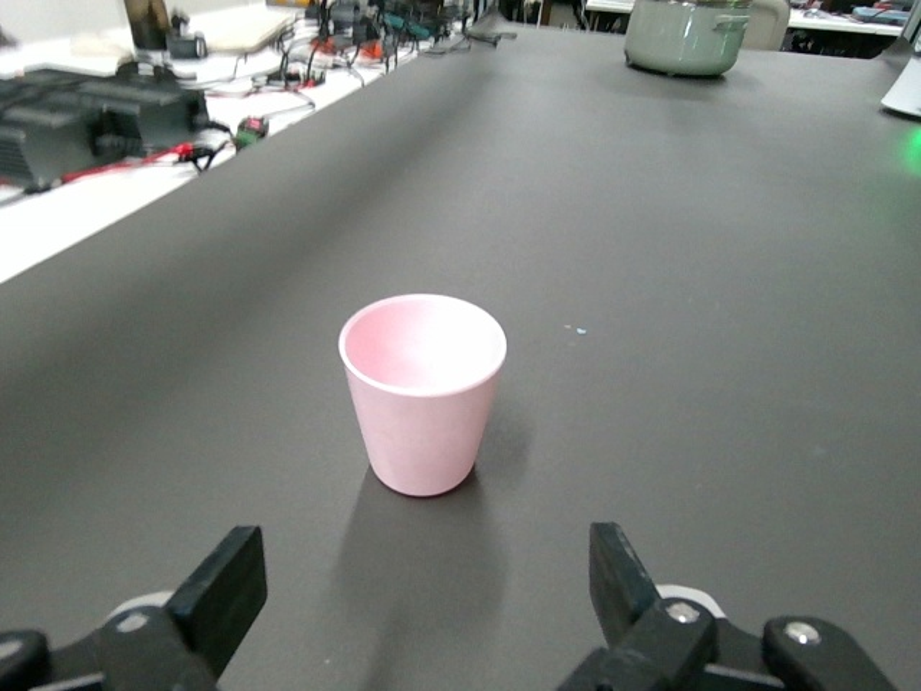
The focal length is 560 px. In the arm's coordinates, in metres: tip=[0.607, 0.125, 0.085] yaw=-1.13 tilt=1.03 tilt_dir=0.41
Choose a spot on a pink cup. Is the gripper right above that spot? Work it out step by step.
Pink cup: at (422, 396)
Where the gripper would land: below the picture
Error right in the picture: about -0.006 m
Error up in the picture: about 0.079 m
Picture right, in the arm's axes = (cos(yaw), sin(yaw)) = (cos(-1.13), sin(-1.13)) = (0.427, -0.904)
Picture up, in the arm's axes = (-sin(yaw), cos(yaw)) = (0.904, 0.427)
Move = error right * picture right + error up * picture up = -0.006 * (0.427, -0.904) + 0.079 * (0.904, 0.427) = (0.069, 0.039) m
Goal = tip + move = (0.607, 0.125) + (0.069, 0.039) = (0.676, 0.164) m
Length of the move = sqrt(0.069^2 + 0.039^2) = 0.079 m
Lined up (within 0.02 m)? 0.079 >= 0.02, so no
